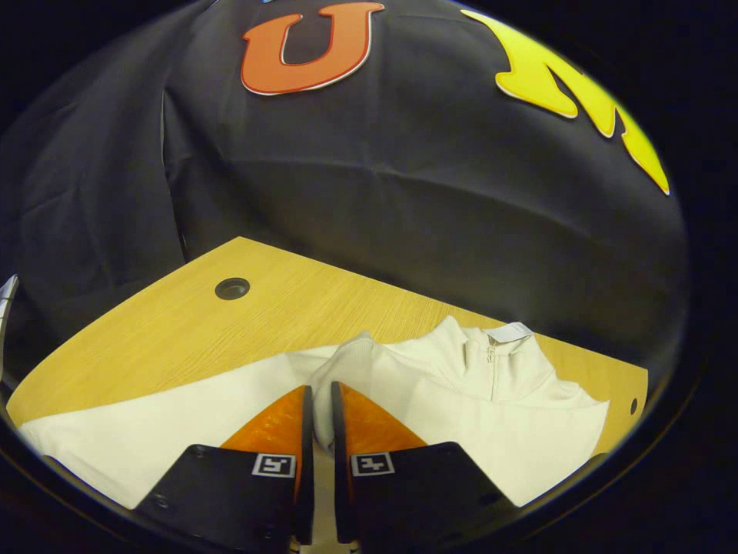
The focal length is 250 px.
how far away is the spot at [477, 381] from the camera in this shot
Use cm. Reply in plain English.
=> In this image, the depth of the spot at [477, 381] is roughly 23.9 centimetres.
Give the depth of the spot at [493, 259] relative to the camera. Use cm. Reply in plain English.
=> The spot at [493, 259] sits 33.4 centimetres from the camera.
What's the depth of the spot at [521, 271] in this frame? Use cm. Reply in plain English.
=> The spot at [521, 271] lies at roughly 32.3 centimetres from the camera.
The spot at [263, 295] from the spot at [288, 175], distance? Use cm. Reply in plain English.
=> The spot at [288, 175] lies at a distance from the spot at [263, 295] of about 24.2 centimetres.
